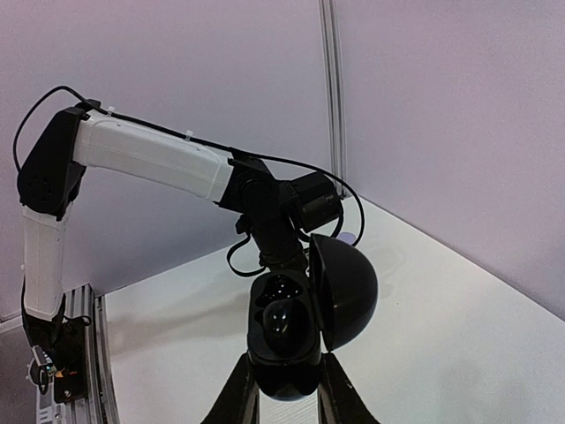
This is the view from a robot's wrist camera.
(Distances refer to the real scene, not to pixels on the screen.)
Measured point to point, the point at (161, 166) and the point at (237, 303) are 32.0 centimeters apart.
The 3D distance between the point at (62, 315) and the point at (257, 379) comes to 48.8 centimeters.
The distance between the lens and the point at (237, 351) is 44.2 centimeters.
Comparing the point at (62, 315) with the point at (161, 166), the nearer to the camera is the point at (161, 166).
